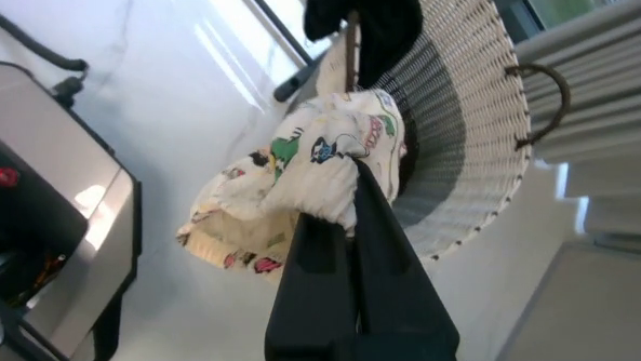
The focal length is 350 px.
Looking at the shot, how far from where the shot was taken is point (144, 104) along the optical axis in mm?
789

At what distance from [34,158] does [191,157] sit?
0.358 metres

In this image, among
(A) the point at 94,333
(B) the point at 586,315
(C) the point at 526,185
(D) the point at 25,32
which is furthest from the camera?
(C) the point at 526,185

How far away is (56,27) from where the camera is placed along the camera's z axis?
722mm

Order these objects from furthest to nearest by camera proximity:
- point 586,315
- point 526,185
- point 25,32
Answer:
point 526,185 > point 586,315 > point 25,32

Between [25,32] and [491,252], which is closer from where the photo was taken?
[25,32]

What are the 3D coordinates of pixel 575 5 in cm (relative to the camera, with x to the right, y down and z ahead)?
(81.5, -55.8, 111.5)

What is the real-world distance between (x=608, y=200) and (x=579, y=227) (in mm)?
146

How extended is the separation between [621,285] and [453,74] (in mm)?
926

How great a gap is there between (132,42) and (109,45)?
49 mm

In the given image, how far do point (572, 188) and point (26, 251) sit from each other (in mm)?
1560

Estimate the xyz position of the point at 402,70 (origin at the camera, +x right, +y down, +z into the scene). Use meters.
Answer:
(0.197, -0.263, 0.836)

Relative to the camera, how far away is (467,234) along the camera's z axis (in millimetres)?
564

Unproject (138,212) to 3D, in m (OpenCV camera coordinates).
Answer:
(-0.292, 0.051, 0.552)

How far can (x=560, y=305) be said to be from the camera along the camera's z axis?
1.175 m

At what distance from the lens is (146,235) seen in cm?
77.5

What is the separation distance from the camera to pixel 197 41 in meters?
0.847

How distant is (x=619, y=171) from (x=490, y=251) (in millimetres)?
479

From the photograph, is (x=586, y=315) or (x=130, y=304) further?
(x=586, y=315)

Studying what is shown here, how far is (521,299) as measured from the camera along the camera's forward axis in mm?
1242

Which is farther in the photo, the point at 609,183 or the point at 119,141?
the point at 609,183

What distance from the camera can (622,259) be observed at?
115.3 centimetres

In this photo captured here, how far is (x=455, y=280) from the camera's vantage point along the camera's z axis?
112.6 centimetres
